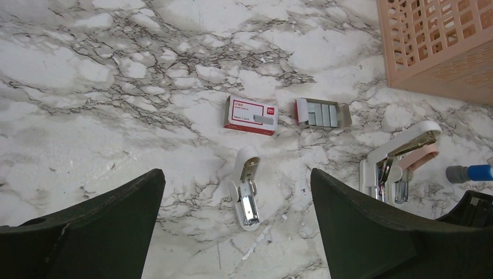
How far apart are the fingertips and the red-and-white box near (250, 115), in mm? 183
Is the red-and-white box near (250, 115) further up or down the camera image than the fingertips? up
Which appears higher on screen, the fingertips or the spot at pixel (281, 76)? the spot at pixel (281, 76)
